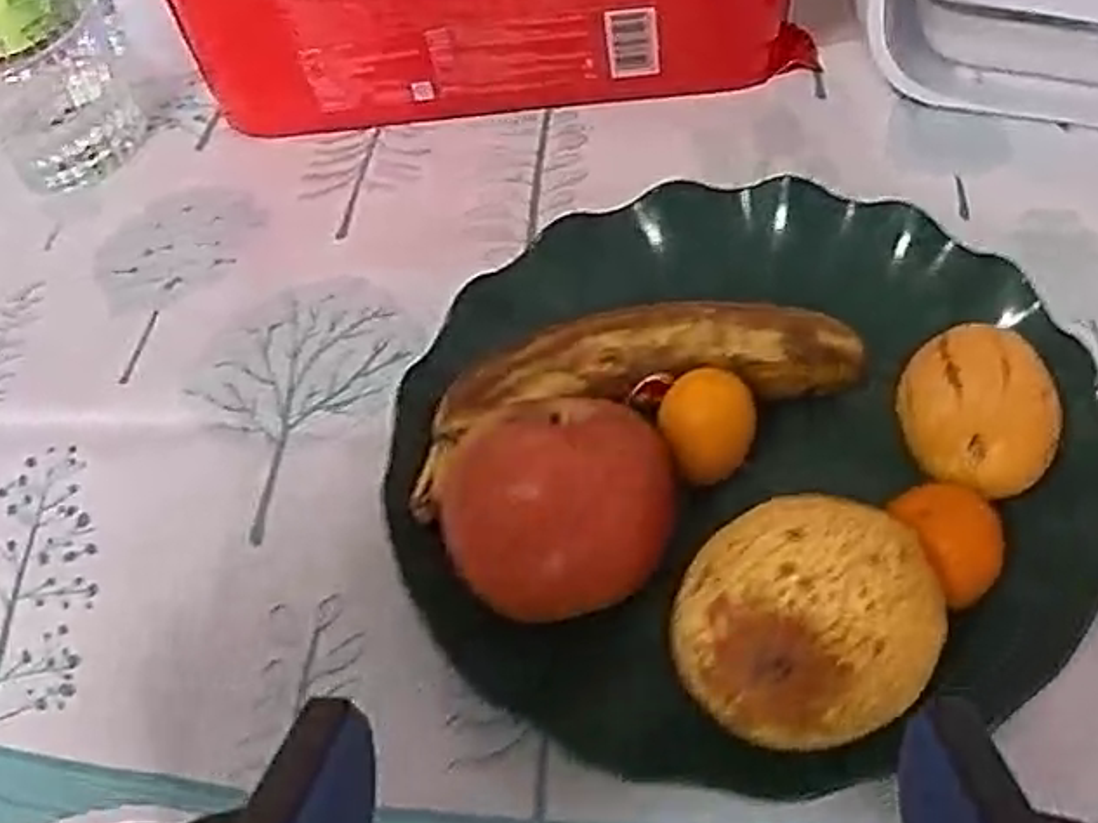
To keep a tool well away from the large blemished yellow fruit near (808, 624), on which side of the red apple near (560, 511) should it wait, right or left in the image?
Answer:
left
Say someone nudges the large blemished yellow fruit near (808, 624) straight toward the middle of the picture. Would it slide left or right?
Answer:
left
